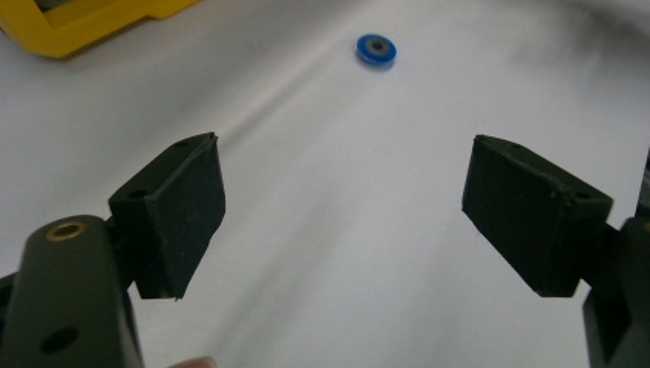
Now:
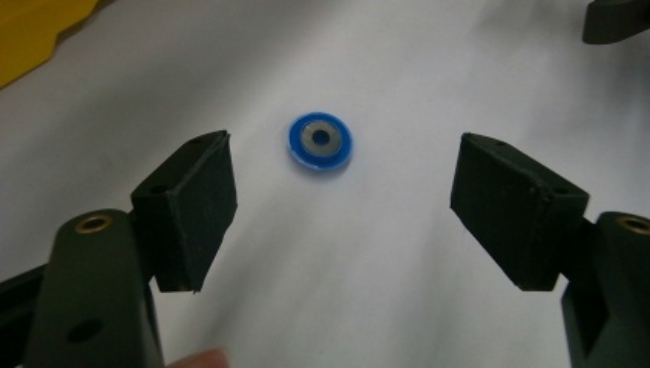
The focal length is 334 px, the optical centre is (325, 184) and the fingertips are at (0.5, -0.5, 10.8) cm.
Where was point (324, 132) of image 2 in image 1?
[379, 43]
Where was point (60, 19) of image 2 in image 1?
out of view
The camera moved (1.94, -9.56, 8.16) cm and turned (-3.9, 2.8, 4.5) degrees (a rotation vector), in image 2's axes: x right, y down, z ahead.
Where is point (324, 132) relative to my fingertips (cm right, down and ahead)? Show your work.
Same point in image 1: (379, 43)
Lens distortion: small
With the camera's turn undone = (379, 43) rotated by (3.9, -2.8, -4.5) degrees = (351, 13)
Shift in y = 13 - 132 = -119 px
Pixels from centre = 13 - 184 = -171 px
Depth = (focal length * move down - pixels from centre * move ahead) / shift = (334 * (-9.56) - (-171) * 8.16) / (-119) = (-3193.04 - (-1395.36)) / (-119) = -1797.68 / (-119) = 15.1 cm
Right of the camera = (x - centre x) * depth / focal length = (324 - 325) * 15.1 / 334 = 0.0 cm
Down from the camera = (y - centre y) * depth / focal length = (132 - 184) * 15.1 / 334 = -2.4 cm
Offset = (right, down, depth) - fingertips = (0.0, -2.4, 15.1) - (0.5, -0.5, 10.8) = (-0.5, -1.9, 4.3) cm
Between the fingers? no
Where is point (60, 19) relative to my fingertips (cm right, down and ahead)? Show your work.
Same point in image 1: out of view, so can't triangulate
Depth ≈ 14.3 cm
Right of the camera ≈ -11.5 cm
Down from the camera ≈ -7.2 cm
Offset = (right, down, depth) - fingertips = (-11.5, -7.2, 14.3) - (0.5, -0.5, 10.8) = (-12.0, -6.7, 3.5) cm
Between the fingers? no
